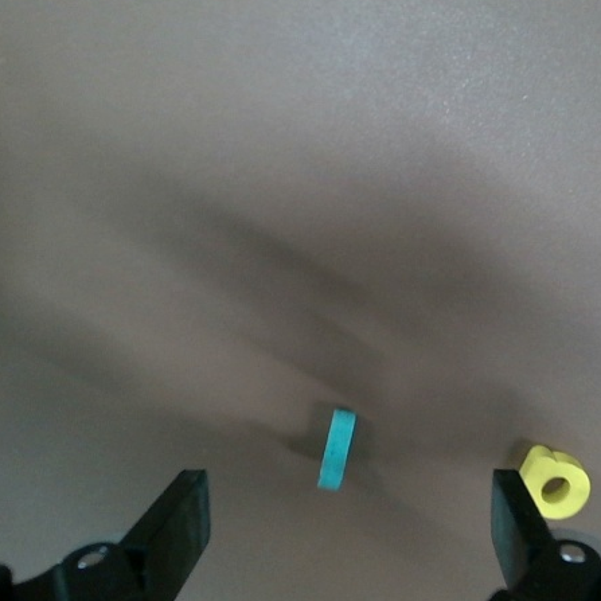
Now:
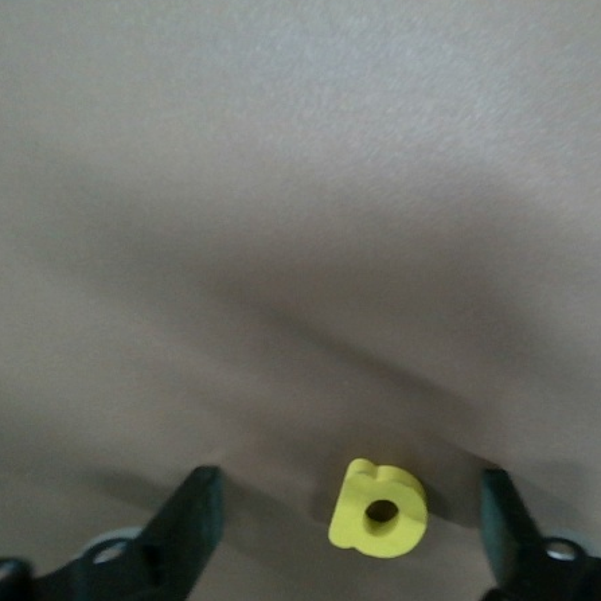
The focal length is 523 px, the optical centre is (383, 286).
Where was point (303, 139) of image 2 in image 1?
[537, 212]
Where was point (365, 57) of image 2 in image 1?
[593, 156]
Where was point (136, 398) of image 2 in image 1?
[379, 392]
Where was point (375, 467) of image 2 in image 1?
[551, 452]
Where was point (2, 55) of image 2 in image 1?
[320, 137]
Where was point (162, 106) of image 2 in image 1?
[434, 181]
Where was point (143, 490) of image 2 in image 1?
[372, 459]
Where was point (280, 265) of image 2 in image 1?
[505, 302]
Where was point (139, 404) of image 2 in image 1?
[380, 396]
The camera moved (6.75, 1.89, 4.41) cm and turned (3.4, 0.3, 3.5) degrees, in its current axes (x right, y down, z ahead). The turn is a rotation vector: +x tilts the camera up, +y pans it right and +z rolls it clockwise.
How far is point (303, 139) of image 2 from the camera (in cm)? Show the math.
Same point in image 1: (537, 212)
Lens distortion: small
Corrected for the turn = (537, 212) rotated by (-3.4, -0.3, -3.5) degrees = (529, 234)
Shift in x = 529 - 303 = 226 px
Pixels from centre = 529 - 383 = 146 px
Depth = (focal length * move right - pixels from centre * move ahead) / shift = (523 * 6.75 - 146 * 4.41) / 226 = (3530.25 - 643.86) / 226 = 2886.39 / 226 = 12.8 cm
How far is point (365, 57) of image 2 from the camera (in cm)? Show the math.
Same point in image 1: (593, 156)
Lens distortion: small
Corrected for the turn = (593, 156) rotated by (-3.4, -0.3, -3.5) degrees = (580, 176)
Shift in x = 580 - 365 = 215 px
Pixels from centre = 580 - 383 = 197 px
Depth = (focal length * move right - pixels from centre * move ahead) / shift = (523 * 6.75 - 197 * 4.41) / 215 = (3530.25 - 868.77) / 215 = 2661.48 / 215 = 12.4 cm
